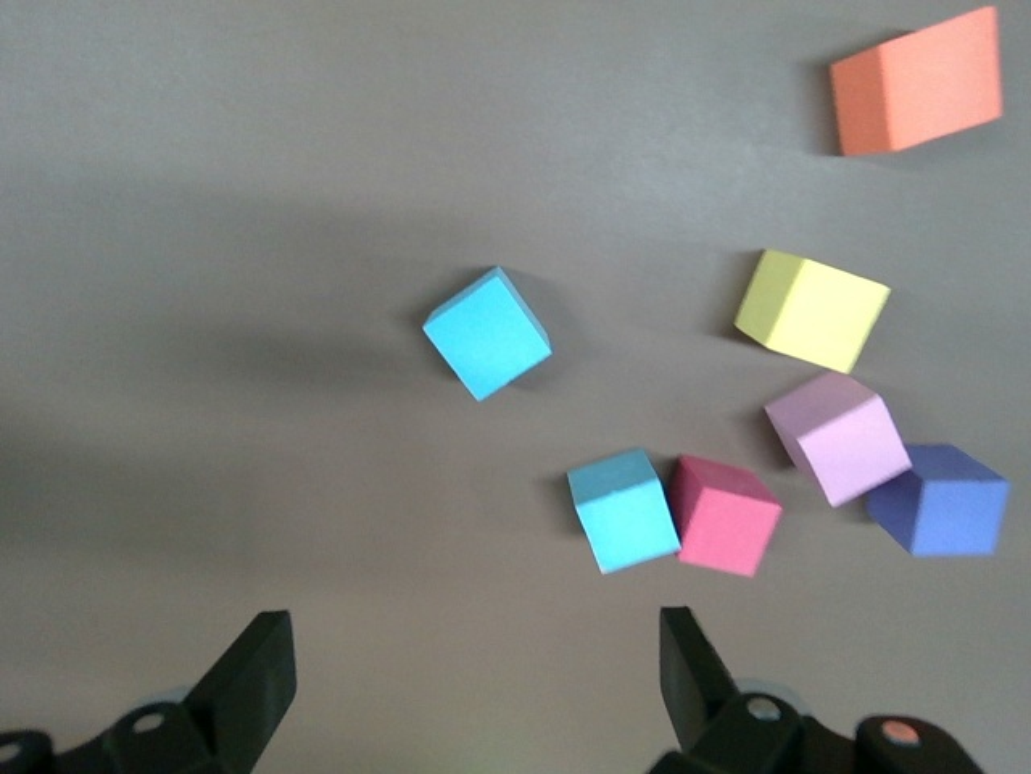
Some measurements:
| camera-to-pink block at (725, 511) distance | 17 inches |
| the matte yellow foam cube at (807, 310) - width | 2 inches |
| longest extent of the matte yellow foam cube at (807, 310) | 3 inches |
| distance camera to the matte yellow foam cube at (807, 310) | 15 inches |
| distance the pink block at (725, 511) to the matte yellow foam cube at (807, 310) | 6 inches |
